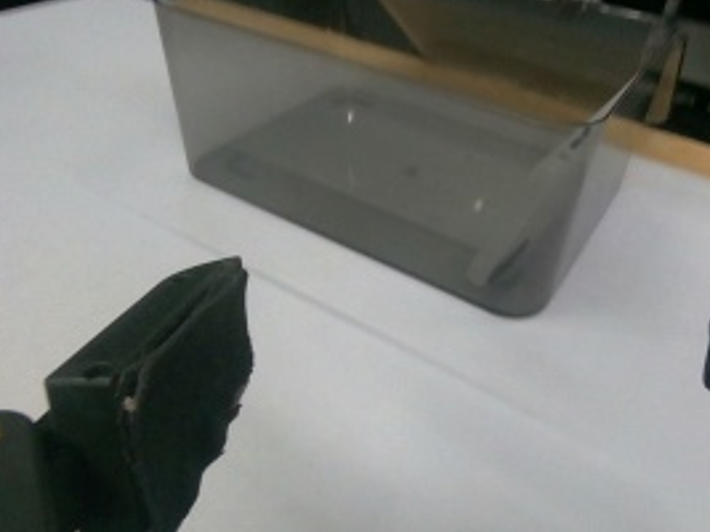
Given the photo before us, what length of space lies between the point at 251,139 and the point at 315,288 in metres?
0.084

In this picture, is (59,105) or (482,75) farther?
(59,105)

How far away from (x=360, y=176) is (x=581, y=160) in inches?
3.93

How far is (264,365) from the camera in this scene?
242 mm

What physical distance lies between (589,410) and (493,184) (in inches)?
3.86

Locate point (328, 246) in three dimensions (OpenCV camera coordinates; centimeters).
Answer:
(-1.3, -1.0, 30.0)

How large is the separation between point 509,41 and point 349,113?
6.62 inches

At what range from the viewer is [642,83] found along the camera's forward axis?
0.249 meters

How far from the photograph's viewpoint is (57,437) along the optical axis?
0.216 feet

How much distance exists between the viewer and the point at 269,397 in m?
0.229

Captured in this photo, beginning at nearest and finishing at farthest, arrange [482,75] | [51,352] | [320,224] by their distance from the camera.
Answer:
1. [51,352]
2. [320,224]
3. [482,75]

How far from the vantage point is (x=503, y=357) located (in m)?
0.243

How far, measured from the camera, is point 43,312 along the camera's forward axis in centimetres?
26.4

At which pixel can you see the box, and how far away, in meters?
(402, 142), 0.240 meters

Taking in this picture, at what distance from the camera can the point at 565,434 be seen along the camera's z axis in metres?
0.214

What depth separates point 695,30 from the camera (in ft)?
4.789

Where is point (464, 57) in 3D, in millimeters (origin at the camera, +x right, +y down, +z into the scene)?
(74, -141, 383)

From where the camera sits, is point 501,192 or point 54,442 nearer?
point 54,442
